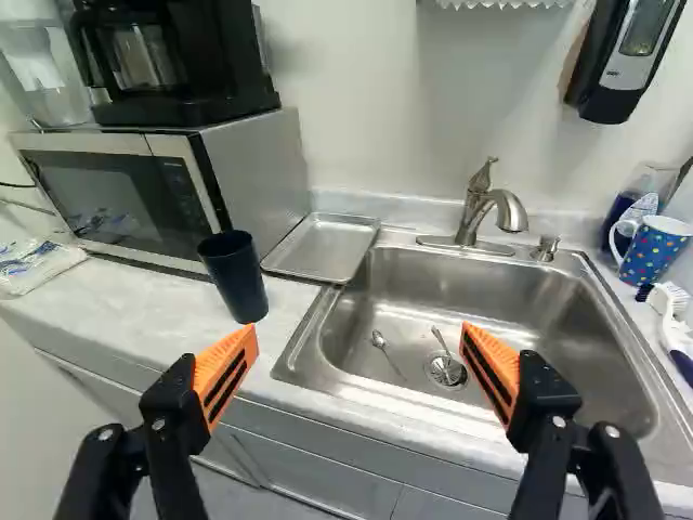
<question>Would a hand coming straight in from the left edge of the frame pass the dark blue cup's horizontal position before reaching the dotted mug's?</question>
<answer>yes</answer>
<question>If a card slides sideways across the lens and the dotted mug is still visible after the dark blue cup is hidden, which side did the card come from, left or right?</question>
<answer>left</answer>
